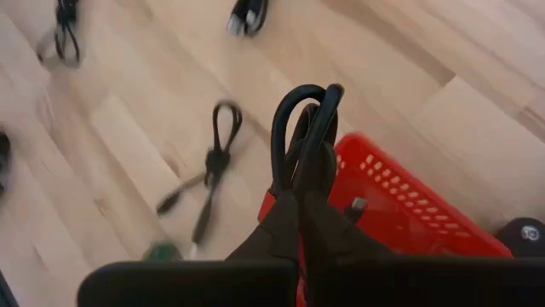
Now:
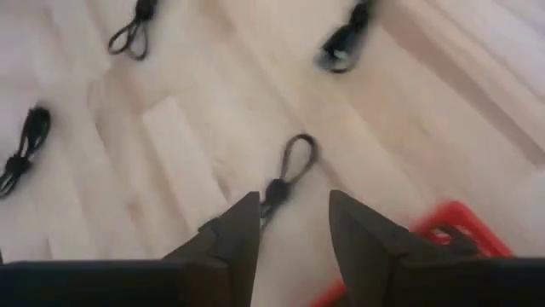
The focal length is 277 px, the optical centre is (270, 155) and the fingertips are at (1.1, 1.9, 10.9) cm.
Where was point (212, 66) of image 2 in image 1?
[141, 56]
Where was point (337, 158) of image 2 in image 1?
[261, 111]
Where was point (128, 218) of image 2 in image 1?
[98, 213]
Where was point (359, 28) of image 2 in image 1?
out of view
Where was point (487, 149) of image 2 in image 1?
[398, 78]
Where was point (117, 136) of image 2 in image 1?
[72, 142]
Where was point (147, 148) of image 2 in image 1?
[101, 147]
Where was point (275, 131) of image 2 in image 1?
[204, 103]
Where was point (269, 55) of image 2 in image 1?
[188, 32]
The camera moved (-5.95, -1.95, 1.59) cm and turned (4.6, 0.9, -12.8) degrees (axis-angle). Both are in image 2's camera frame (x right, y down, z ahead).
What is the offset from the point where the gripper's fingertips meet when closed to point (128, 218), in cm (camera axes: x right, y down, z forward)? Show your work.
In image 1: (98, 213)
Lens distortion: small
Corrected for the turn = (98, 213) rotated by (-4.6, -0.9, 12.8) degrees = (78, 196)
Shift in x = 78 - 128 = -50 px
Pixels from centre = 78 - 270 = -192 px
Depth = (focal length * move right - pixels from centre * move ahead) / shift = (277 * (-5.95) - (-192) * 1.59) / (-50) = (-1648.15 - (-305.28)) / (-50) = -1342.87 / (-50) = 26.9 cm
Right of the camera ≈ -14.0 cm
Down from the camera ≈ 6.1 cm
From the fingertips = (right, down, depth) - fingertips = (-14.0, 6.1, 26.9) - (1.1, 1.9, 10.9) = (-15.1, 4.2, 16.0) cm
Between the fingers? no
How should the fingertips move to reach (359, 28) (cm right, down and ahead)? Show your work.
In image 1: out of view, so can't triangulate
Estimated depth ≈ 24.9 cm
Right of the camera = (x - centre x) * depth / focal length = (359 - 270) * 24.9 / 277 = 8.0 cm
Down from the camera = (y - centre y) * depth / focal length = (28 - 155) * 24.9 / 277 = -11.4 cm
From the fingertips = (right, down, depth) - fingertips = (8.0, -11.4, 24.9) - (1.1, 1.9, 10.9) = (6.9, -13.3, 14.0) cm
Between the fingers? no
